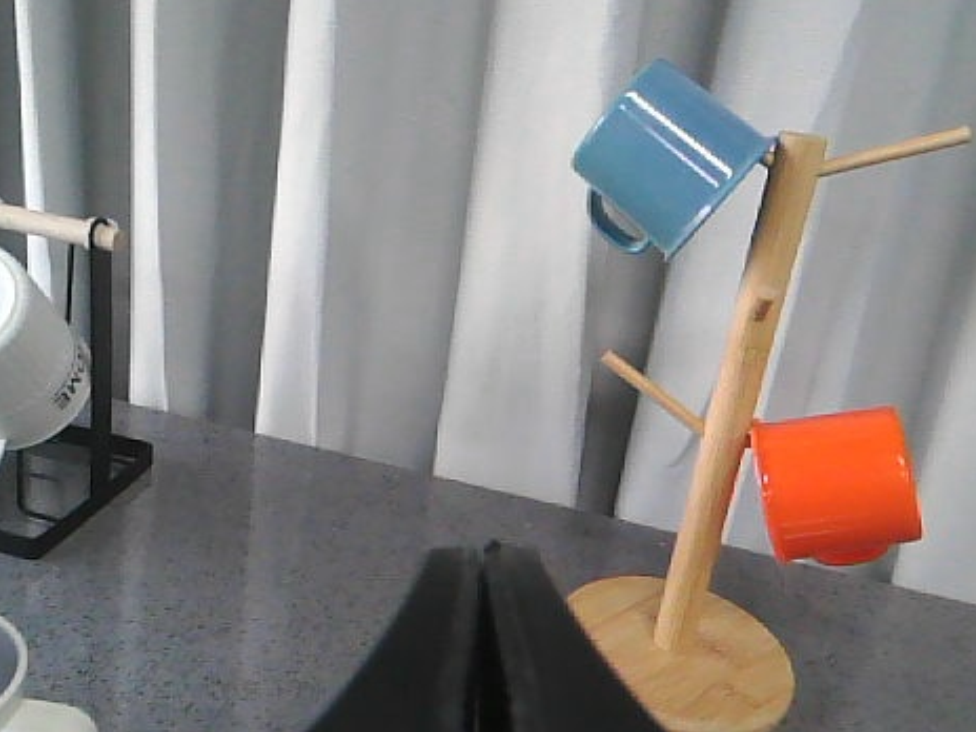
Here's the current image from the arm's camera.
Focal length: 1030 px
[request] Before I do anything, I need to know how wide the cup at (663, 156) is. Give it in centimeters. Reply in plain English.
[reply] The cup at (663, 156) has a width of 8.4 cm.
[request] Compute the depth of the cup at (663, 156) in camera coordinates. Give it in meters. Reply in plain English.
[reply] The depth of the cup at (663, 156) is 0.475 m.
